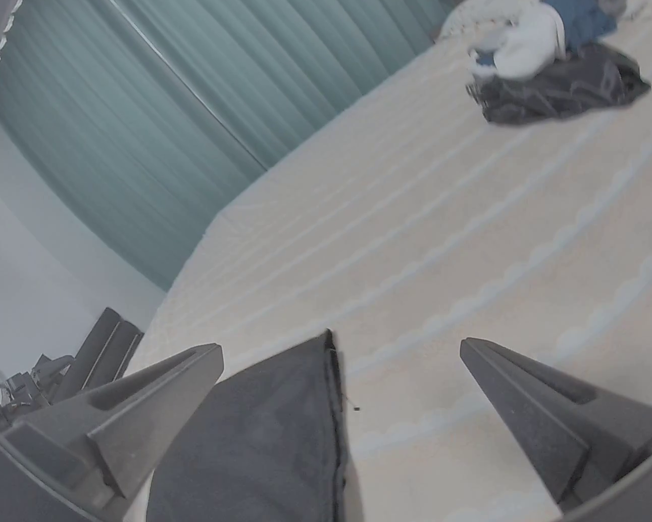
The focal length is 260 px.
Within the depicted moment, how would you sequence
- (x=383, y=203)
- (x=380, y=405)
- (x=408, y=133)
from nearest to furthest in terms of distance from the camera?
(x=380, y=405)
(x=383, y=203)
(x=408, y=133)

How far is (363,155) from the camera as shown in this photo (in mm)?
584

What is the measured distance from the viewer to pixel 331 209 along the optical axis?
51.2cm

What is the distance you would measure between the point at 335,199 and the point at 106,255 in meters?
2.44

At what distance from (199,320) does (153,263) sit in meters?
1.98

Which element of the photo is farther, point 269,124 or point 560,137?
point 269,124

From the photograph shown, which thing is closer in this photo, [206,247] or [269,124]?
[206,247]

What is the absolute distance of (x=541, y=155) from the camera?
235mm

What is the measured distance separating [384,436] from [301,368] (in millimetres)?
117

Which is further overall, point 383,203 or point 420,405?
point 383,203

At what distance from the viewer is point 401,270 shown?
0.972ft

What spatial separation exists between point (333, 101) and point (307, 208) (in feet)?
3.75

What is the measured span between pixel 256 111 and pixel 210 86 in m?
0.33

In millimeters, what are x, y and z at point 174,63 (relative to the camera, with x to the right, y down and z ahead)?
(-933, -1138, 1161)

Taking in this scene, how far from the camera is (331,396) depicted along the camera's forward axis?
0.790ft

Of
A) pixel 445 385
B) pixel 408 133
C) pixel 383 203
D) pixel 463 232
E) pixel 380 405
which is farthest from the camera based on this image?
pixel 408 133

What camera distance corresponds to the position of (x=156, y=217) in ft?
6.03

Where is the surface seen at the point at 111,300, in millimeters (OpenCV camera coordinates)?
(-1794, 395, 1858)

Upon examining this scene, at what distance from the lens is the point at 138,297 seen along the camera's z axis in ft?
6.83

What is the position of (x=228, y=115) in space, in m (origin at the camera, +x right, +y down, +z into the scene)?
(-0.619, -0.878, 1.403)

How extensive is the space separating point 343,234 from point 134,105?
181.9 cm

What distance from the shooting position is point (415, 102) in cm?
59.1

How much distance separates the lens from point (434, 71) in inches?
25.71
